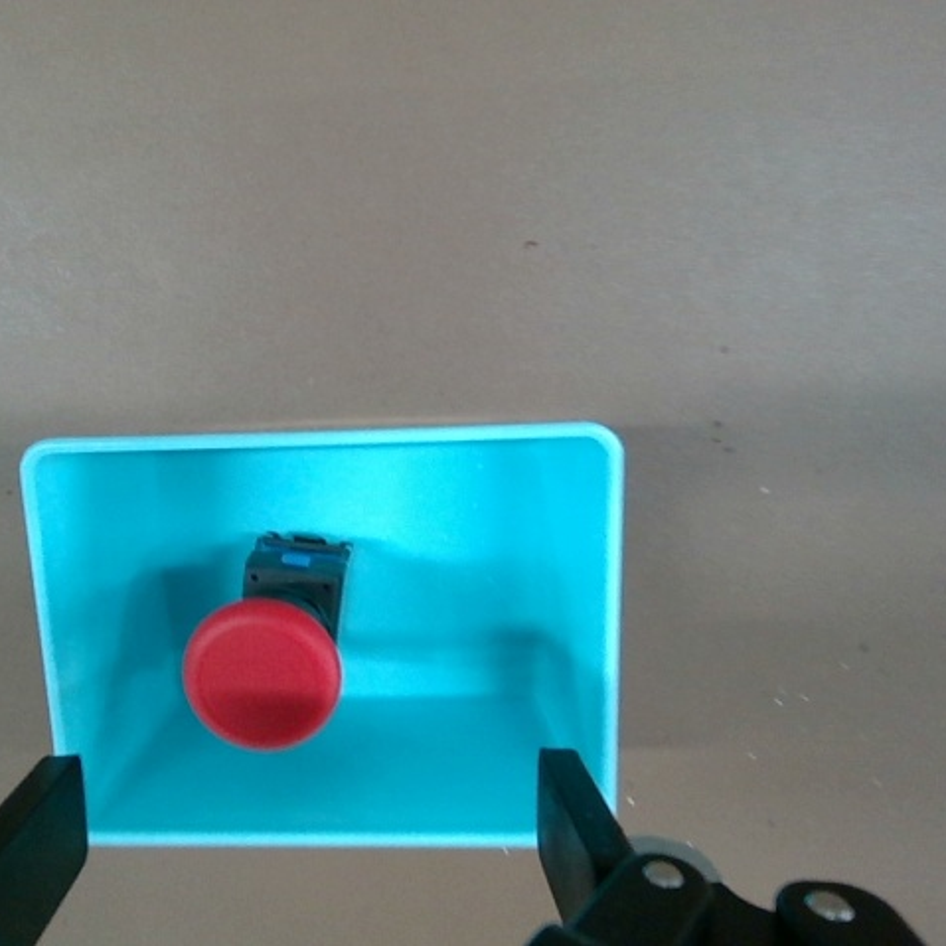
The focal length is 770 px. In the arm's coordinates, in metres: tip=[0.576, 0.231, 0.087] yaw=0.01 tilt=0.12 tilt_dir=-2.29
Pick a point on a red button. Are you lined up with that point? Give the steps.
Red button: at (263, 660)
Going straight down, the gripper lands at: (328, 720)
Offset right in the image: about -0.015 m
Offset up in the image: about 0.016 m
Image right, in the arm's axes = (cos(yaw), sin(yaw)) = (cos(0.01), sin(0.01)) = (1.000, 0.010)
Image up, in the arm's axes = (-sin(yaw), cos(yaw)) = (-0.010, 1.000)
Move = offset right * image right + offset up * image up = -0.015 * (1.000, 0.010) + 0.016 * (-0.010, 1.000) = (-0.015, 0.016) m
Goal = tip + move = (0.576, 0.231) + (-0.015, 0.016) = (0.561, 0.247) m
Length of the move = sqrt((-0.015)^2 + 0.016^2) = 0.022 m
Lined up (within 0.02 m)? 0.022 >= 0.02, so no
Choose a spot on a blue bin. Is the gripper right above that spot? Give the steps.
Blue bin: at (482, 595)
Going straight down, the gripper lands at: (328, 720)
Offset right in the image: about 0.043 m
Offset up in the image: about 0.008 m
Image right, in the arm's axes = (cos(yaw), sin(yaw)) = (cos(0.01), sin(0.01)) = (1.000, 0.010)
Image up, in the arm's axes = (-sin(yaw), cos(yaw)) = (-0.010, 1.000)
Move = offset right * image right + offset up * image up = 0.043 * (1.000, 0.010) + 0.008 * (-0.010, 1.000) = (0.043, 0.008) m
Goal = tip + move = (0.576, 0.231) + (0.043, 0.008) = (0.619, 0.239) m
Length of the move = sqrt(0.043^2 + 0.008^2) = 0.044 m
Lined up (within 0.02 m)? 0.044 >= 0.02, so no
